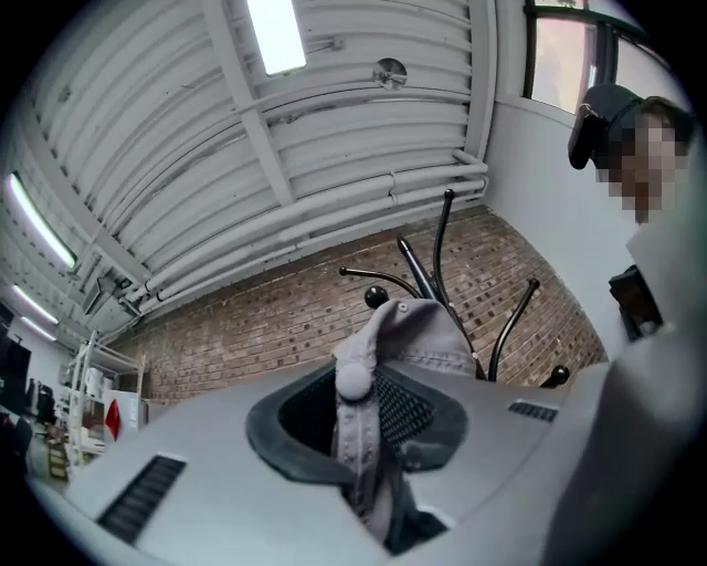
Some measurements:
How much more distant from the viewpoint is the spot at [484, 195] than the spot at [251, 327], in feet?
1.0 feet.
please estimate depth for the spot at [460, 187]
Give it in feet.
4.0 feet.
Find the distance between the spot at [206, 229] and the spot at [299, 161]. Give it in feet.
3.5 feet.
